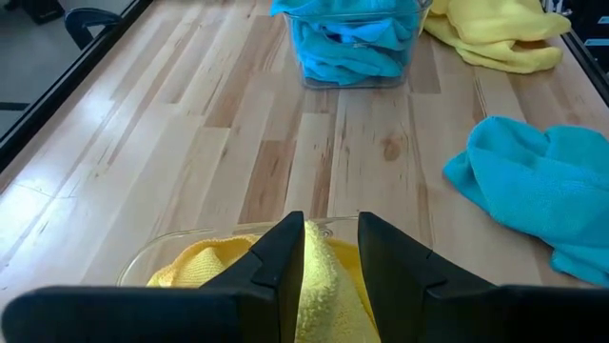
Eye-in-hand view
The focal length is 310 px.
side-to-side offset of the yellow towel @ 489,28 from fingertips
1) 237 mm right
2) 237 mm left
1)
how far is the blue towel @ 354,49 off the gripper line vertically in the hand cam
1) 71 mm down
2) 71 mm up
2)
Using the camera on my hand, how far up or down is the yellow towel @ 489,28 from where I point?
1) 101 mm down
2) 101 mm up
2)
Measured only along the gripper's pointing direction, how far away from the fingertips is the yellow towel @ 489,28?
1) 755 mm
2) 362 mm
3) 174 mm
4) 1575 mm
2)
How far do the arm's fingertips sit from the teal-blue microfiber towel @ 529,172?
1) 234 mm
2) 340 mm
1)
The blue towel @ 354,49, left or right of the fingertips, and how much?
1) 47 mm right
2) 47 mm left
1)
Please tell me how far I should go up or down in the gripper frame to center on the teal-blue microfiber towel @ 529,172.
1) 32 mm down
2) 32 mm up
1)
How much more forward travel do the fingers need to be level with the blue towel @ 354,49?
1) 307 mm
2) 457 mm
1)
